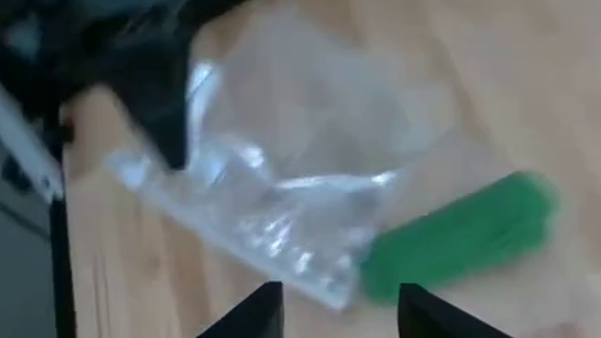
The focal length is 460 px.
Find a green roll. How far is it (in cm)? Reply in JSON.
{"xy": [459, 235], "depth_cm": 28.8}
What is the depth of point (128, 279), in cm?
37.8
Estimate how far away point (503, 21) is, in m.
0.339
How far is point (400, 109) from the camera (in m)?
0.344
